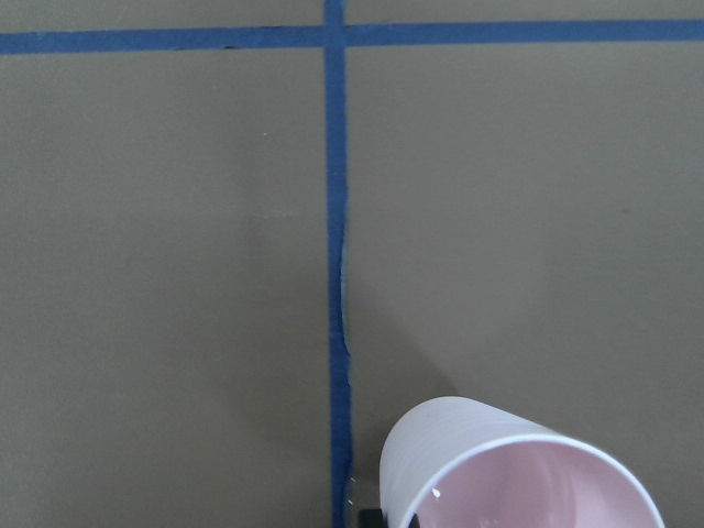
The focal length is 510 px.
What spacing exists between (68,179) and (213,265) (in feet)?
0.250

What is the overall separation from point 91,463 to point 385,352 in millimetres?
142

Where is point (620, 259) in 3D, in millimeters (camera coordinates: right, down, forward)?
(123, -4, 234)

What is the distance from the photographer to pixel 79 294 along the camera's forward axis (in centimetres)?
23.1

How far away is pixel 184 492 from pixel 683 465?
22.8 cm

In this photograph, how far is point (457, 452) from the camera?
0.170 metres

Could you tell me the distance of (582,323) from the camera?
0.767 feet

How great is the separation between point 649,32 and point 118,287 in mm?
269

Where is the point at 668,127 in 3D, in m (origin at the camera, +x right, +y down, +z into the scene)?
(0.145, -0.064, 0.235)

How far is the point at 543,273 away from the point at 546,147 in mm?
57

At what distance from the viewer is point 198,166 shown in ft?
0.761

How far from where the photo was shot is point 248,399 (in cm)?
23.2

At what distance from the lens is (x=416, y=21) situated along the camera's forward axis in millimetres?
233

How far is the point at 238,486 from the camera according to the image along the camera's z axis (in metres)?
0.231

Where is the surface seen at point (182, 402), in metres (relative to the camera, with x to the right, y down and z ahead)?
(-0.077, 0.061, 0.231)

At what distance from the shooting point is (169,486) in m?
0.231

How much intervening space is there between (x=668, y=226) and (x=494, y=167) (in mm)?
84

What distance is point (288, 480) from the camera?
0.232 metres
